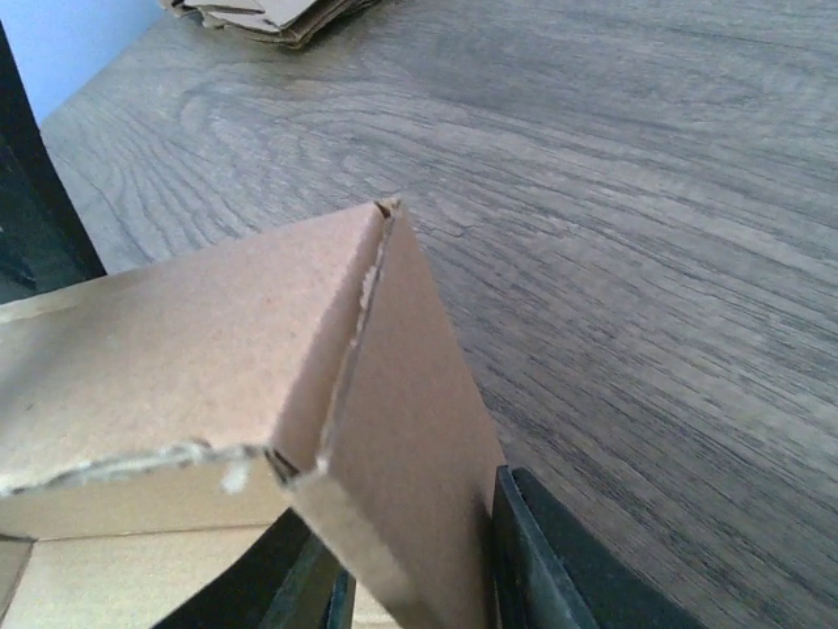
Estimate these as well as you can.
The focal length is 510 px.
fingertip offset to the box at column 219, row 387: 2.3 cm to the left / 4.0 cm up / 2.5 cm back
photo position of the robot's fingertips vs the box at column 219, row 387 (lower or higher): lower
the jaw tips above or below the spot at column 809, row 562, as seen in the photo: above
